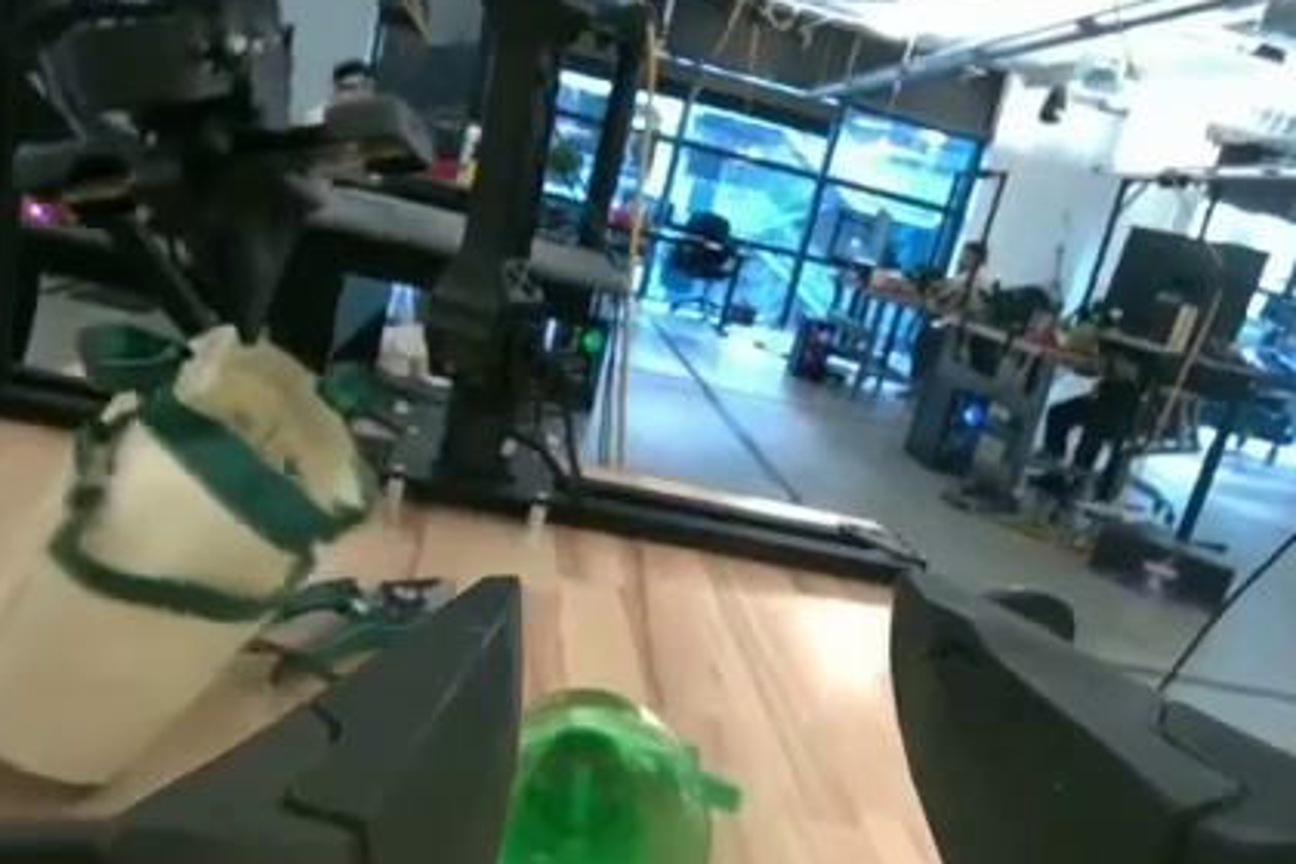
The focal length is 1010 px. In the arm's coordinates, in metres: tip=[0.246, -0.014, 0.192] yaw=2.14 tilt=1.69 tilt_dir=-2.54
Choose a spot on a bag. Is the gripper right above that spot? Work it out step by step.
Bag: at (220, 482)
Going straight down, the gripper lands: below the image
Error right in the image ≈ -0.125 m
Error up in the image ≈ 0.206 m
Image right, in the arm's axes = (cos(yaw), sin(yaw)) = (cos(2.14), sin(2.14)) = (-0.539, 0.842)
Image up, in the arm's axes = (-sin(yaw), cos(yaw)) = (-0.842, -0.539)
Move = error right · image right + error up · image up = -0.125 · (-0.539, 0.842) + 0.206 · (-0.842, -0.539) = (-0.106, -0.216) m
New position = tip + move = (0.246, -0.014) + (-0.106, -0.216) = (0.140, -0.230) m
Length of the move = √((-0.106)² + (-0.216)²) = 0.241 m
Lined up (within 0.02 m)? 0.241 ≥ 0.02, so no
